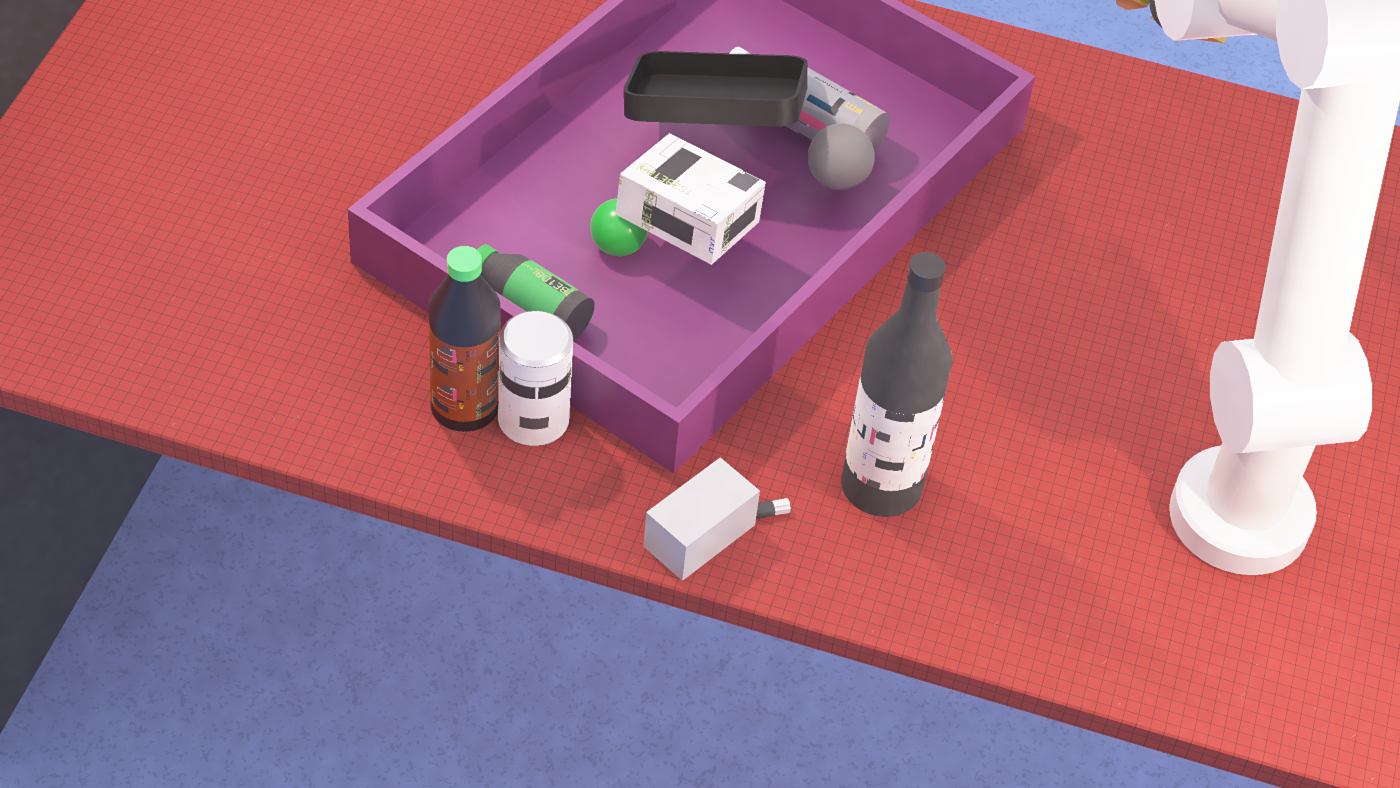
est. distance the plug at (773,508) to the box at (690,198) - 31 centimeters
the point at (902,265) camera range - 249 centimeters
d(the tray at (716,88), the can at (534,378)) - 45 centimeters
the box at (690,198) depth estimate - 237 centimeters
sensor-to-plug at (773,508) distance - 227 centimeters
